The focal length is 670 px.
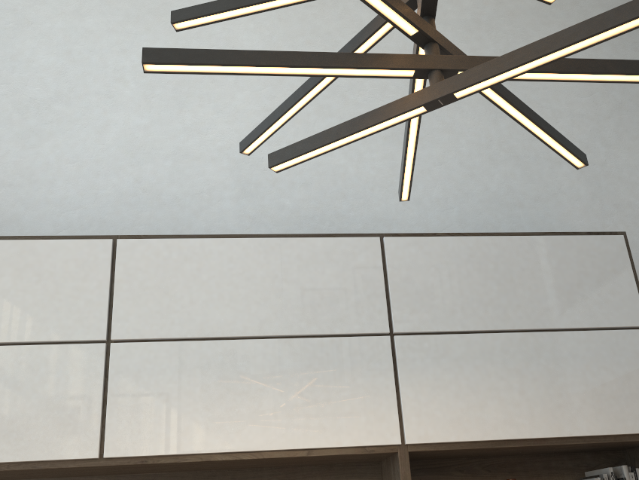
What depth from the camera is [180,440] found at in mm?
2179

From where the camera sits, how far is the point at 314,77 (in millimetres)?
1239

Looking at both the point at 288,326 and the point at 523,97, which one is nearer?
the point at 288,326

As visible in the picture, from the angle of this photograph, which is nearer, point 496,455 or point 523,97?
point 496,455

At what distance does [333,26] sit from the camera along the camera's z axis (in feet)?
11.2

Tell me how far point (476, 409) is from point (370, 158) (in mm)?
1289

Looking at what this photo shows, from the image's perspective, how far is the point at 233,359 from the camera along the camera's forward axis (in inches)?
91.0

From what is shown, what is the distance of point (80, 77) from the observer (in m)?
3.12

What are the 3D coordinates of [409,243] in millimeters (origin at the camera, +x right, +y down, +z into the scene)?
(345, 15, 2575)

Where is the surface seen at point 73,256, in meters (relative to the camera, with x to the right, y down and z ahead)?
(-0.89, 0.06, 2.40)

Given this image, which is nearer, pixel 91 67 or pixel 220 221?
pixel 220 221

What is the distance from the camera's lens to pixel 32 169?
2900 mm

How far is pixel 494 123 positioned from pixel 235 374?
6.02 feet

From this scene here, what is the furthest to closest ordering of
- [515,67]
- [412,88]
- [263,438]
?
[263,438] → [412,88] → [515,67]

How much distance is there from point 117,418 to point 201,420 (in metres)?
0.27

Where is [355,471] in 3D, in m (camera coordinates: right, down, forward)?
(0.14, 0.88, 2.52)

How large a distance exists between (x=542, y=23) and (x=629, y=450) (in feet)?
7.21

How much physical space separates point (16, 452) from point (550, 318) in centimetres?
192

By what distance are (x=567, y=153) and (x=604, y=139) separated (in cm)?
223

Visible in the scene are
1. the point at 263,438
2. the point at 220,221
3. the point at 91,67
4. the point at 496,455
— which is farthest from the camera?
the point at 91,67

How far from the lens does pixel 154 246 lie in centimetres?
245

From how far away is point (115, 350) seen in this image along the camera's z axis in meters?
2.27

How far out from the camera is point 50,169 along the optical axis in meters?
2.91
